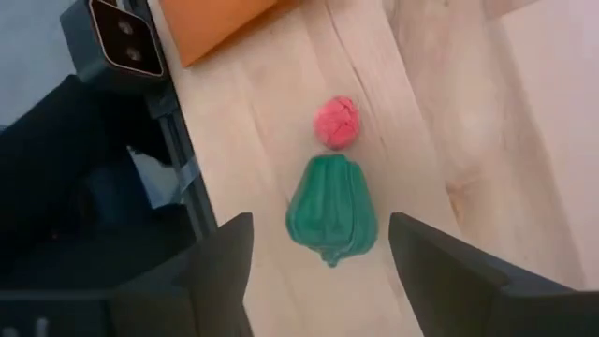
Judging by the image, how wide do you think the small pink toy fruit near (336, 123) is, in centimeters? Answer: Approx. 2.6 cm.
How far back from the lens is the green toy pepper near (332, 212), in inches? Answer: Approx. 5.9 in.
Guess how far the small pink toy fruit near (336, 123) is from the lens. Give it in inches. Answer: Approx. 6.8 in.
